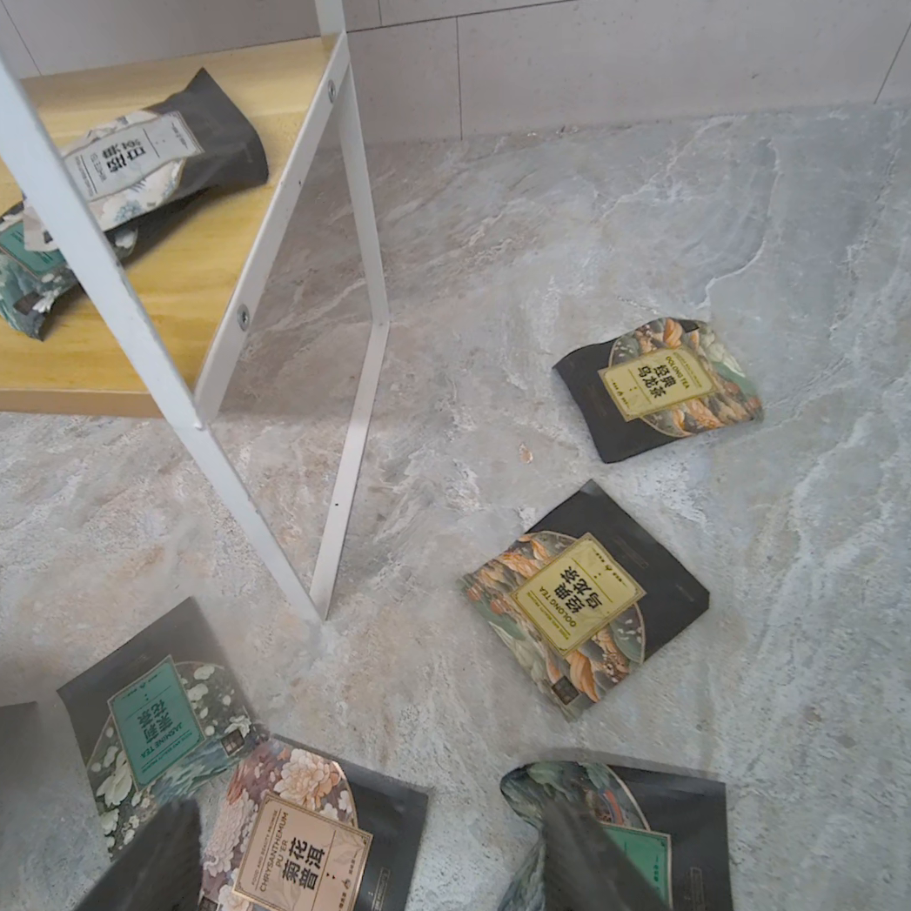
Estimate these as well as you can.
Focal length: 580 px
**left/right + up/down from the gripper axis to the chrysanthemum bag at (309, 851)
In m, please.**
left: 0.026 m; down: 0.149 m

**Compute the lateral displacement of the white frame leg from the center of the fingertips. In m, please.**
left: 0.058 m

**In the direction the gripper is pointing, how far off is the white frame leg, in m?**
about 0.076 m

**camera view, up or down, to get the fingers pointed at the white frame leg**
up

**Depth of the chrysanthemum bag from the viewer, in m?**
about 0.247 m

